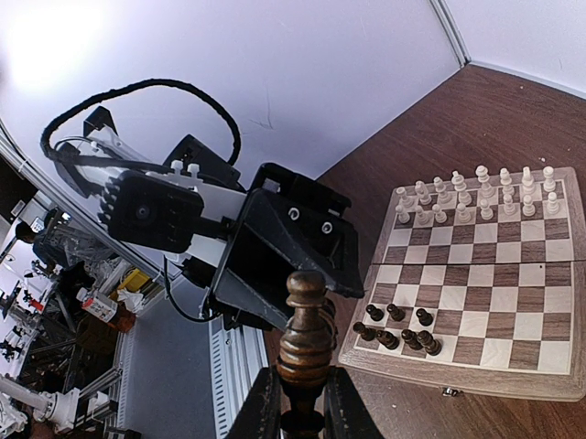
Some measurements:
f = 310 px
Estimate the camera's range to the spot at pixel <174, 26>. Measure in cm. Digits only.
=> 51.3
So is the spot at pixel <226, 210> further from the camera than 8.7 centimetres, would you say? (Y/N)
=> Y.
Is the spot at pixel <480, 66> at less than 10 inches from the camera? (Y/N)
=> N.
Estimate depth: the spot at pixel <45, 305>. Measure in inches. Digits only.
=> 101.5
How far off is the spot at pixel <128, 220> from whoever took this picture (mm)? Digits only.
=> 140
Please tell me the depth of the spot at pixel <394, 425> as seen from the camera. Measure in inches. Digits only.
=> 11.0
